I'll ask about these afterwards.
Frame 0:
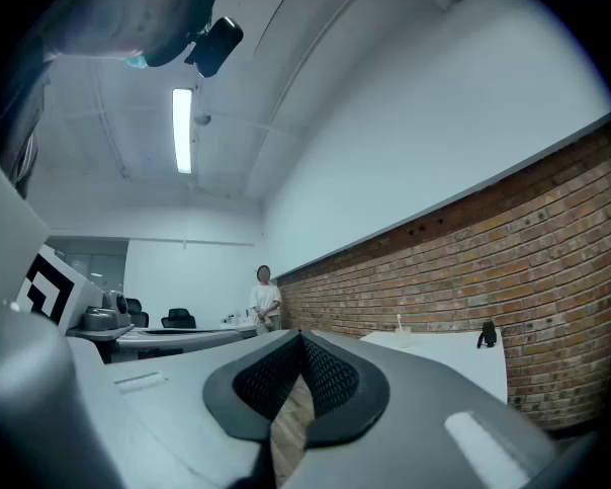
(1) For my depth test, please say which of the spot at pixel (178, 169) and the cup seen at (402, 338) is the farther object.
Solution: the spot at pixel (178, 169)
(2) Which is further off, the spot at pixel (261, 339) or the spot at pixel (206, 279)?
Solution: the spot at pixel (206, 279)
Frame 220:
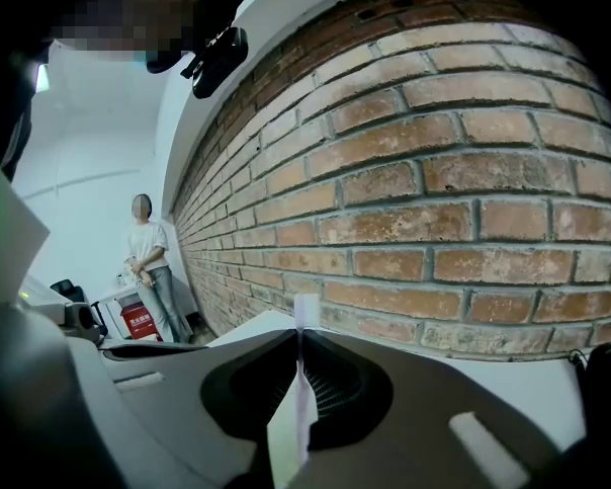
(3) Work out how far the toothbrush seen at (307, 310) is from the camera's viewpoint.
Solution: 0.11m
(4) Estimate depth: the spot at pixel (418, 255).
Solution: 0.18m
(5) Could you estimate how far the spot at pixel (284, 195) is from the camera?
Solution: 0.31m
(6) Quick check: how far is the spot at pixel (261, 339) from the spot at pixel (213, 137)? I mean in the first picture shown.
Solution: 2.54m
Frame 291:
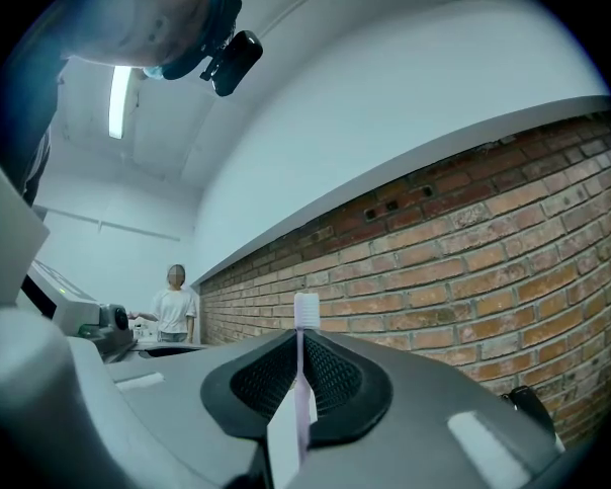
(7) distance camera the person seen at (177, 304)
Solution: 1.17m
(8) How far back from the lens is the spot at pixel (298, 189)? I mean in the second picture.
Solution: 0.28m
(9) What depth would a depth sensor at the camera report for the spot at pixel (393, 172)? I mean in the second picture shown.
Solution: 0.18m
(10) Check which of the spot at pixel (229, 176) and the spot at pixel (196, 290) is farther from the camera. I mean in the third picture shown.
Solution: the spot at pixel (196, 290)
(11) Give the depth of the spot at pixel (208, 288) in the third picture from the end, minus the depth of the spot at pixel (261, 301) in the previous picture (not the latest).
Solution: 1.63m
